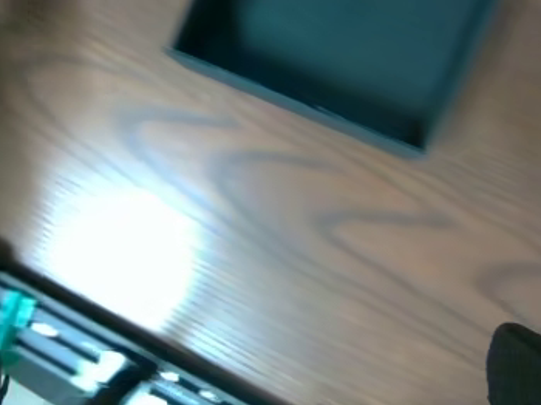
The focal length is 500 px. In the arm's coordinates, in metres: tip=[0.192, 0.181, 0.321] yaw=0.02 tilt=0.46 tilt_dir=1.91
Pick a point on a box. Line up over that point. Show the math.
Box: at (342, 6)
Where the gripper would land: (298, 225)
Gap right in the picture ≈ 0.036 m
Gap up in the picture ≈ 0.183 m
Picture right, in the arm's axes = (cos(yaw), sin(yaw)) = (cos(0.02), sin(0.02)) = (1.000, 0.020)
Picture up, in the arm's axes = (-sin(yaw), cos(yaw)) = (-0.020, 1.000)
Move = gap right × picture right + gap up × picture up = 0.036 × (1.000, 0.020) + 0.183 × (-0.020, 1.000) = (0.032, 0.184) m
Target = tip + move = (0.192, 0.181) + (0.032, 0.184) = (0.224, 0.365) m
Length of the move = √(0.032² + 0.184²) = 0.187 m
Already lined up (within 0.02 m)? 0.187 ≥ 0.02, so no
